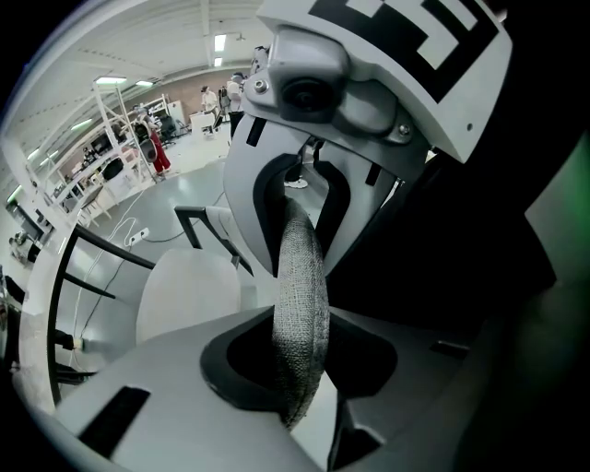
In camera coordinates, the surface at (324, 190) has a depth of 1.45 metres.
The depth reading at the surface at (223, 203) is 1.27 metres.
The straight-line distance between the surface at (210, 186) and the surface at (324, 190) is 1.30 metres.
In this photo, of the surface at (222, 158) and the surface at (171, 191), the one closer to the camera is the surface at (171, 191).
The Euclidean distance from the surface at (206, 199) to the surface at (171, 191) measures 0.66 metres.
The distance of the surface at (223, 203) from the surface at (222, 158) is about 1.87 metres.
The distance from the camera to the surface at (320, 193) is 1.41 metres.
